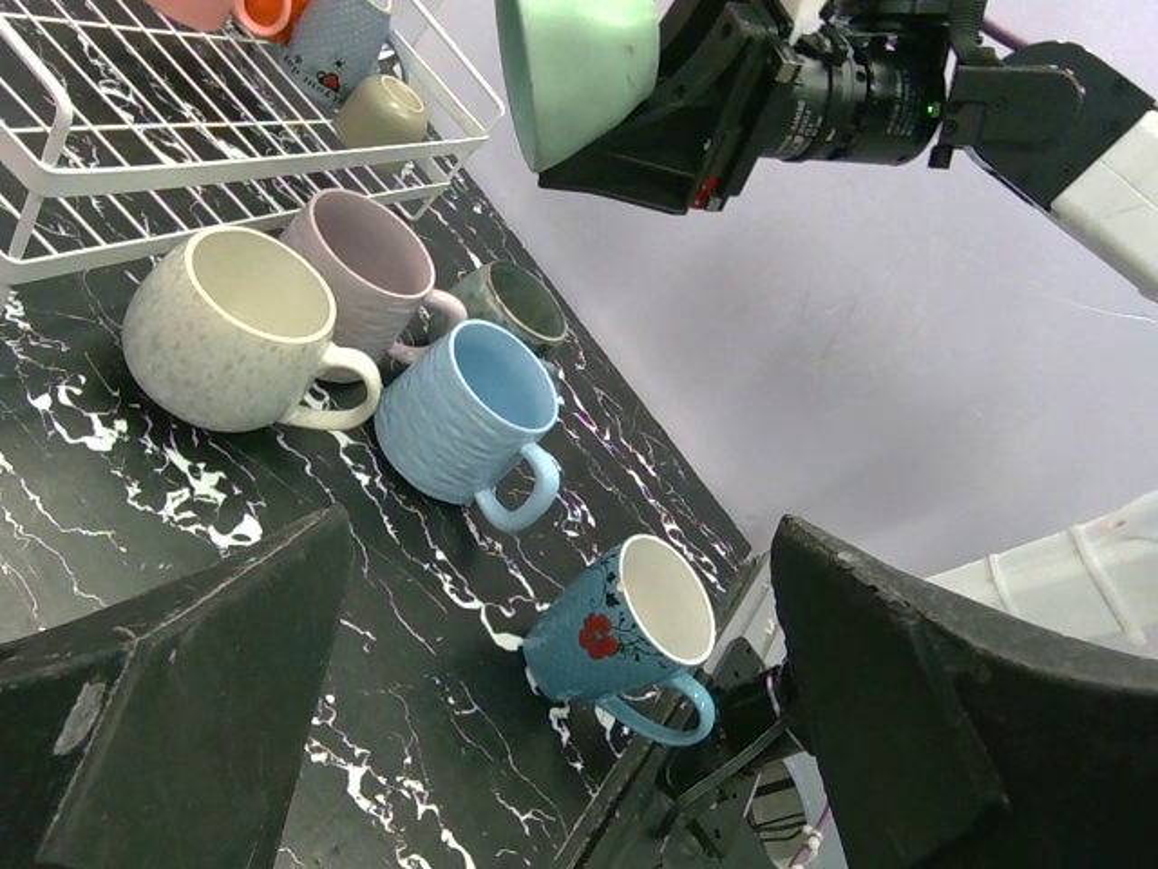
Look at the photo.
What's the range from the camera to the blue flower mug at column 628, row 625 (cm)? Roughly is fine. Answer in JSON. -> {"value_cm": 38}
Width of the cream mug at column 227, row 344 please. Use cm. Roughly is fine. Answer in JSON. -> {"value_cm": 10}
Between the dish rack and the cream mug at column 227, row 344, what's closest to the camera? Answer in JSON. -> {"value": "cream mug"}
